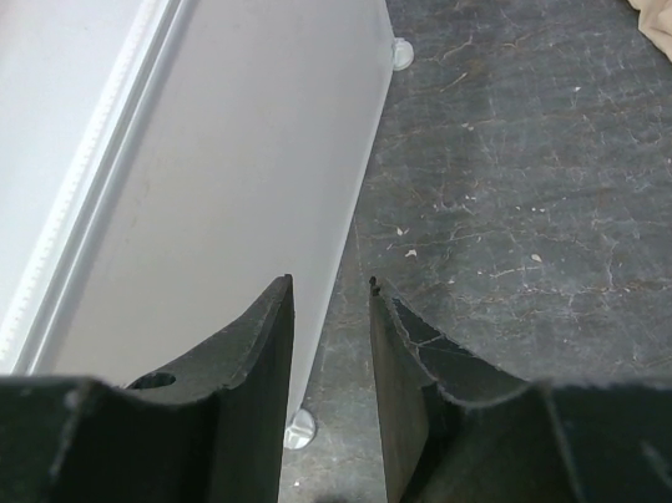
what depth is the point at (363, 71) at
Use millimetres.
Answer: 439 mm
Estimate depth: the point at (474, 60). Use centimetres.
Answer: 50.7 cm
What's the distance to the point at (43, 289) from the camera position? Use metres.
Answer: 0.180 m
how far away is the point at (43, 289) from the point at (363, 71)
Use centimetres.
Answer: 34.2 cm
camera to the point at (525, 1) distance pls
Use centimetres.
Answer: 51.0 cm
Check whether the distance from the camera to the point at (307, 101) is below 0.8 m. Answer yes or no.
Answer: yes
